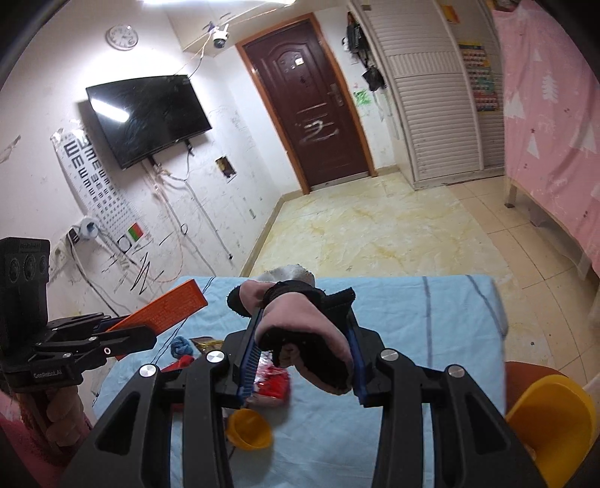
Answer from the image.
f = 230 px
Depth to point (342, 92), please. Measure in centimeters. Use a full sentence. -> Point (342, 92) sits 191.5 cm from the camera.
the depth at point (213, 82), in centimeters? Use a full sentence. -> The range from the camera to point (213, 82) is 166.1 cm.
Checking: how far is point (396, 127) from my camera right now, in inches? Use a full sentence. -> Point (396, 127) is at a depth of 66.0 in.
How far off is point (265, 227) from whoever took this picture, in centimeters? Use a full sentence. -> Seen from the camera, point (265, 227) lies at a depth of 222.3 cm.
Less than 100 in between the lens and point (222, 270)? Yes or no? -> Yes.
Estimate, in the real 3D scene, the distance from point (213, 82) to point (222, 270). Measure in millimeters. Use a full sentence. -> Measured point to point, point (213, 82) and point (222, 270) are 1846 mm apart.
